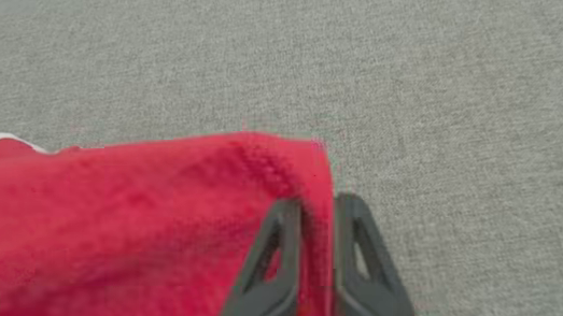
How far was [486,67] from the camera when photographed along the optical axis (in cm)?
19.0

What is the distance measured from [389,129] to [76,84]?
0.141 m

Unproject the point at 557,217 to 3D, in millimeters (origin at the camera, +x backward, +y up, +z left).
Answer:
(-148, -17, -78)

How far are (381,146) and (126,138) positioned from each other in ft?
0.318

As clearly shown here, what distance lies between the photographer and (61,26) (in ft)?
0.921

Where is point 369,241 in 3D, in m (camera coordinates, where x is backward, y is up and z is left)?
(-0.087, -0.014, -0.014)

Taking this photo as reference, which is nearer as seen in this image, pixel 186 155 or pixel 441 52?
pixel 186 155

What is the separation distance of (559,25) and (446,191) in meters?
0.090

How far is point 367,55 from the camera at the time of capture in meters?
0.208

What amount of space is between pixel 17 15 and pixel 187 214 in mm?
244

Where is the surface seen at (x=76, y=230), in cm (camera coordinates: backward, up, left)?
(-12.7, -1.7, 4.7)

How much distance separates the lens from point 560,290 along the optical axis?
0.136m

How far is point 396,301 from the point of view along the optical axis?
74 millimetres

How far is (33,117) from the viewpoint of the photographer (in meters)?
0.230

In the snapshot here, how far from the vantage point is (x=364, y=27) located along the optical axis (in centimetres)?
22.0

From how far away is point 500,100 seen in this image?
179 mm

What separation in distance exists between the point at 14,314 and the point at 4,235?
0.019m

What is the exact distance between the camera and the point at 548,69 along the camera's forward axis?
0.183 meters

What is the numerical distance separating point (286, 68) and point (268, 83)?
0.42 inches
